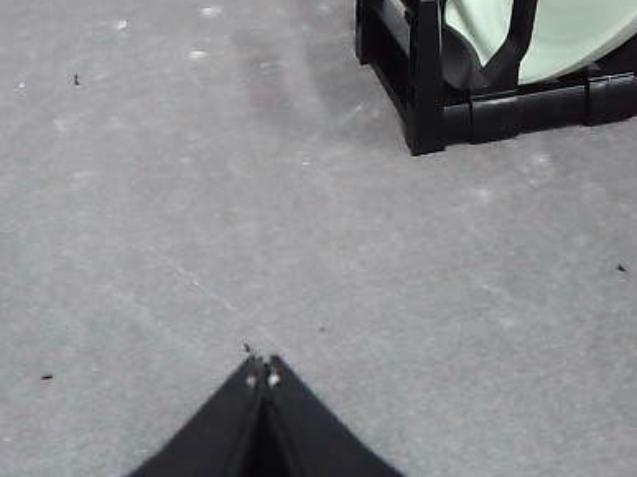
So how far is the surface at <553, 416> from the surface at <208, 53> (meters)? roughly 0.319 meters
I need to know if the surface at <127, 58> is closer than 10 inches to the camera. no
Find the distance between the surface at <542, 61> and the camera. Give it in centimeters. About 36.1 centimeters from the camera.
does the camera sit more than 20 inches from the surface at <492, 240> no
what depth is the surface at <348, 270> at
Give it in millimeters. Looks like 299 millimeters.
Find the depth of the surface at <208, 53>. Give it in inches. Somewhere near 18.4 inches.
